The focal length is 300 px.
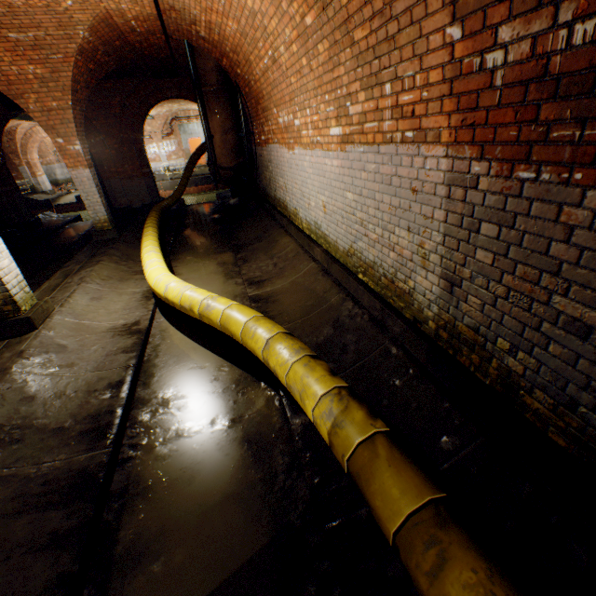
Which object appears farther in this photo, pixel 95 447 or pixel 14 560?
pixel 95 447

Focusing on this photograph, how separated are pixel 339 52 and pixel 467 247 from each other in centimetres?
244

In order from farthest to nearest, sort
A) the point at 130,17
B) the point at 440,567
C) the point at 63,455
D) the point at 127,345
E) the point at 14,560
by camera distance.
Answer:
the point at 130,17, the point at 127,345, the point at 63,455, the point at 14,560, the point at 440,567

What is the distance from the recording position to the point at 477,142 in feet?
6.13

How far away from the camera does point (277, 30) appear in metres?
4.02

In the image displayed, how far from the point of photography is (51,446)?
9.36 ft

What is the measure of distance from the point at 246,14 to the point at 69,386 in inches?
222

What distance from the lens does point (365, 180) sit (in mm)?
3326

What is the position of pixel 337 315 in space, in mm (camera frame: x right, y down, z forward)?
(535, 233, 4027)

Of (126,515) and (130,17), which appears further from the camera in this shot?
(130,17)

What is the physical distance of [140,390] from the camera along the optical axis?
144 inches

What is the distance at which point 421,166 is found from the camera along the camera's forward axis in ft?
7.90

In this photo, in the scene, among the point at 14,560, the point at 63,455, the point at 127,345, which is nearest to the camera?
the point at 14,560

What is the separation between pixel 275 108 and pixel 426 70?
468cm

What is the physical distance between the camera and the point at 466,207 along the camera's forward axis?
208 centimetres

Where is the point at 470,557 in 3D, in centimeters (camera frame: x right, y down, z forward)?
(81, 121, 139)

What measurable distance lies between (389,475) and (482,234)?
1654 millimetres

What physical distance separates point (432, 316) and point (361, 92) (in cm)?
227

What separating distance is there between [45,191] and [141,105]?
1855 cm

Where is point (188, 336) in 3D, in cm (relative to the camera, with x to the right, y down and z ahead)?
(-168, 59, 457)

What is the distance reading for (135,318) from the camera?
195 inches

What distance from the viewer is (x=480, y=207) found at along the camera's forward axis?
1.97m

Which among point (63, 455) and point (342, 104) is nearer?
point (63, 455)
